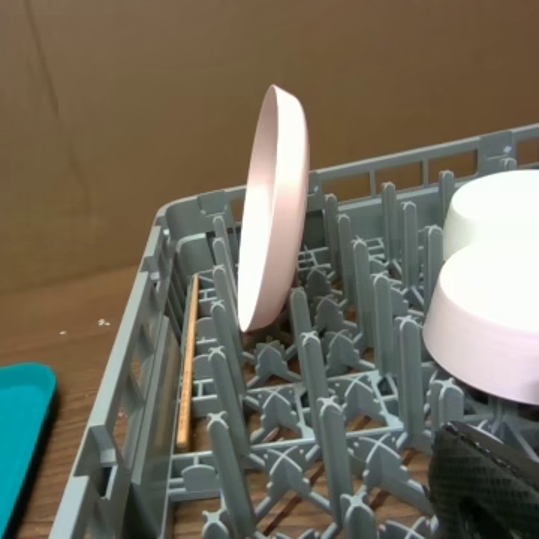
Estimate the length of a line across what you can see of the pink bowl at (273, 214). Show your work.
Physical size ≈ 15.6 cm
Edges: (261, 327), (287, 94)
Size in pixels = √((287 − 261)² + (327 − 94)²) = 234 px
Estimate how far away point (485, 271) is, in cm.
27.6
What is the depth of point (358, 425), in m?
0.313
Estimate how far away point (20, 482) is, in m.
0.327
